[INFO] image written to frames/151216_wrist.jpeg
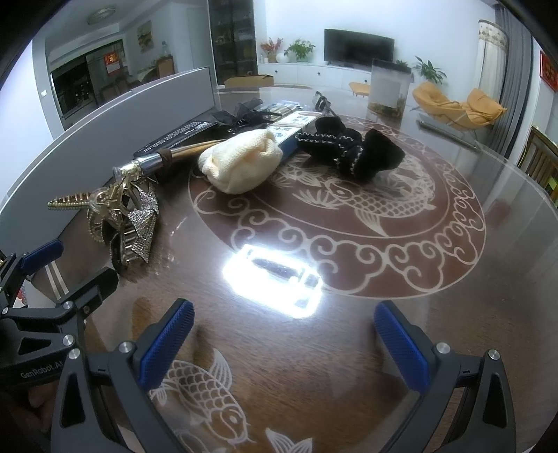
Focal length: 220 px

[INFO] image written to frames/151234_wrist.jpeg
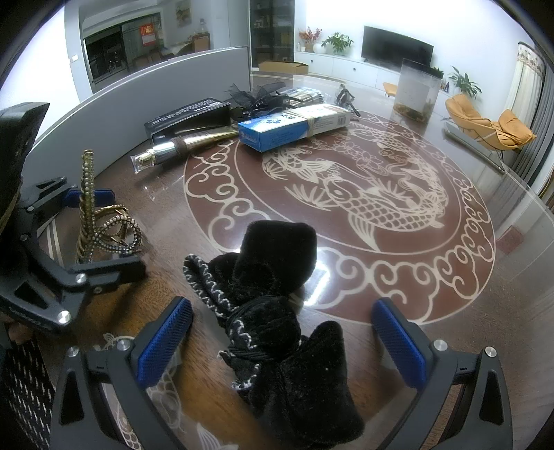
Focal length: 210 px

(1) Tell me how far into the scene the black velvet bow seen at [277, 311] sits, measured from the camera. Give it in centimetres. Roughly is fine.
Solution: 7
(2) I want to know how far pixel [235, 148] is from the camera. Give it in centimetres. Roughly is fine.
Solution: 21
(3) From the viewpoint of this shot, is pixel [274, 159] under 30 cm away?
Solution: yes
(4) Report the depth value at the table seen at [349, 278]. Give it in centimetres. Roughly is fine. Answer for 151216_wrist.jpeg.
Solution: 13
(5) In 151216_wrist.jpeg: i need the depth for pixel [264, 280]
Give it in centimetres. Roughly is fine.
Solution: 13
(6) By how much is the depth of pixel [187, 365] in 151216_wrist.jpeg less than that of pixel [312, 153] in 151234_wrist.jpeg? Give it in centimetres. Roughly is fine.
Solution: 10
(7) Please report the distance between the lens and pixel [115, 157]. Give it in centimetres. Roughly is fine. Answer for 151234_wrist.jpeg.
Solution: 21
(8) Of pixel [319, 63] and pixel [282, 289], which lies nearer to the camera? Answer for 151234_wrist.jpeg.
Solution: pixel [282, 289]
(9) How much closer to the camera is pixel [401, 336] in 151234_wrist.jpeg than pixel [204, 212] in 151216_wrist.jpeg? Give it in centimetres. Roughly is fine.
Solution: 10
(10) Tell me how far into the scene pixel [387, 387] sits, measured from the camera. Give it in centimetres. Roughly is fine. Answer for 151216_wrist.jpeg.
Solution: 9
